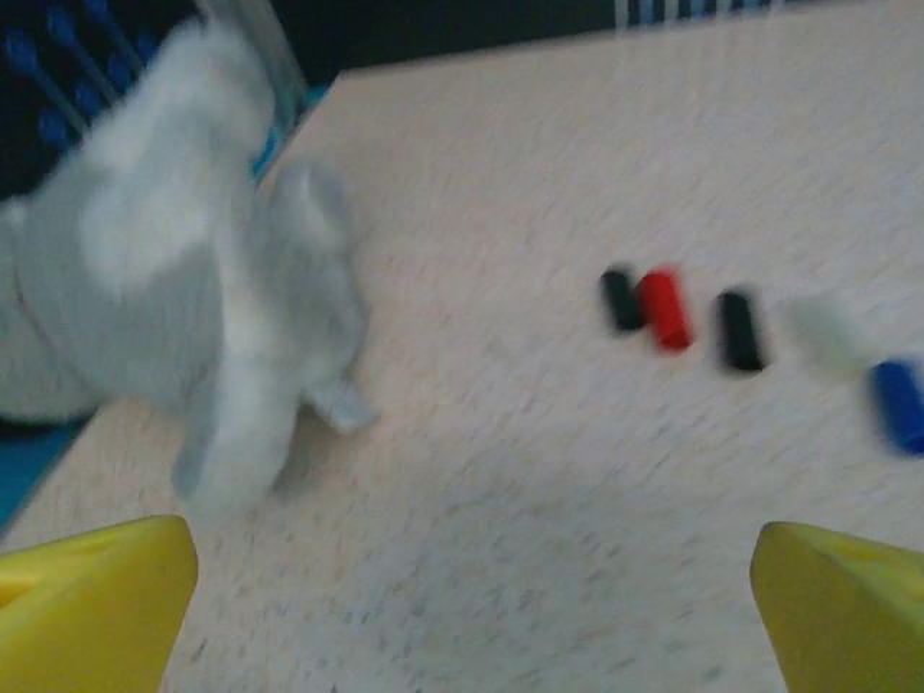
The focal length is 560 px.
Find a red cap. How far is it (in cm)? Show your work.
Position in the image: (659, 288)
Edges: (646, 314), (684, 306)
Apparent span = √((684 − 646)² + (314 − 306)²) = 39 px
Real span ≈ 1.6 cm
Distance from the camera = focal length × real span / apparent span = 560 × 1.6 / 39 = 23.0 cm
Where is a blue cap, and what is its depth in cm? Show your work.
Position in the image: (897, 393)
Edges: (888, 361), (912, 454)
Apparent span = √((912 − 888)² + (454 − 361)²) = 96 px
Real span ≈ 3.3 cm
Distance from the camera = focal length × real span / apparent span = 560 × 3.3 / 96 = 19.2 cm
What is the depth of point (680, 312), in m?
0.235
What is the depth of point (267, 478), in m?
0.210
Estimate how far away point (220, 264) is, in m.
0.200
